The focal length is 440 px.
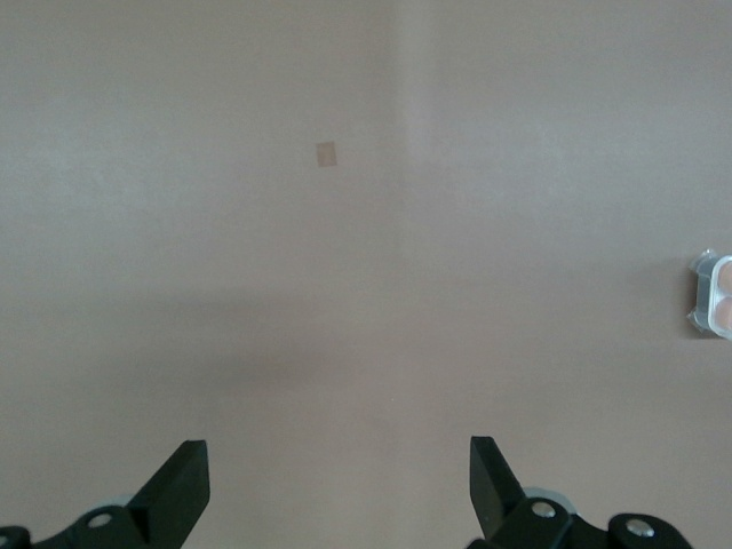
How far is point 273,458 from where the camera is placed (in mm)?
605

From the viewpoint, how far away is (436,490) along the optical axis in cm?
60.8

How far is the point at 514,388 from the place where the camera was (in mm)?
587

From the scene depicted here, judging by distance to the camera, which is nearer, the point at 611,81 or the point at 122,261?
the point at 611,81

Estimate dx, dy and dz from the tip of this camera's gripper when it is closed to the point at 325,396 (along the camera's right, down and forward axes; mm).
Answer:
(-49, 94, 428)

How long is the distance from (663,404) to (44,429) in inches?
33.18

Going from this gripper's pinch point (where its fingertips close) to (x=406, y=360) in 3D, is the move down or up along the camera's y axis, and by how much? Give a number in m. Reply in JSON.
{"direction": "down", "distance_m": 0.045}

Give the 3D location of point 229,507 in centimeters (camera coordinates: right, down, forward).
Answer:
(-19.6, 31.9, 61.6)

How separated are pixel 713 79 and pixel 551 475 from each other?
1.775 ft

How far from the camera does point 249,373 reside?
590 millimetres

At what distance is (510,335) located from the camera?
0.578 m

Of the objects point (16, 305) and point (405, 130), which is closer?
point (405, 130)

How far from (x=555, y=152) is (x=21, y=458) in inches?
32.42

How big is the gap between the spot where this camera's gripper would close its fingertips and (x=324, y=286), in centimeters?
41.6

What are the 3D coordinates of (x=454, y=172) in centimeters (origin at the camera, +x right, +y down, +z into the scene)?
(10.6, -13.4, 55.3)

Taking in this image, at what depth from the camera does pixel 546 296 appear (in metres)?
0.571

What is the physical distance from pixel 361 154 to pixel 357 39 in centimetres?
13.7

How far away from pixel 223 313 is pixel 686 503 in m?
0.681

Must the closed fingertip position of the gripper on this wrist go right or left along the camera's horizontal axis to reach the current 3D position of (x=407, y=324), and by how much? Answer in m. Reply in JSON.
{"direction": "right", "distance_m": 0.060}

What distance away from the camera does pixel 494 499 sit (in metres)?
0.119

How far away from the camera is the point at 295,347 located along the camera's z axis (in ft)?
1.917

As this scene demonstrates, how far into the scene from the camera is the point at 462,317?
576 millimetres

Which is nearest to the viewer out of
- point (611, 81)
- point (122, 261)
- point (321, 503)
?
point (611, 81)

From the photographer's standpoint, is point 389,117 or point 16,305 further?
point 16,305

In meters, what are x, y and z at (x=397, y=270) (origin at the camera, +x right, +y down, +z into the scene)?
(0.036, -0.012, 0.570)

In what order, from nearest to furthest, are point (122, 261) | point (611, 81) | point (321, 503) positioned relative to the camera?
point (611, 81), point (122, 261), point (321, 503)

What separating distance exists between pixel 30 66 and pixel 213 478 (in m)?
0.579
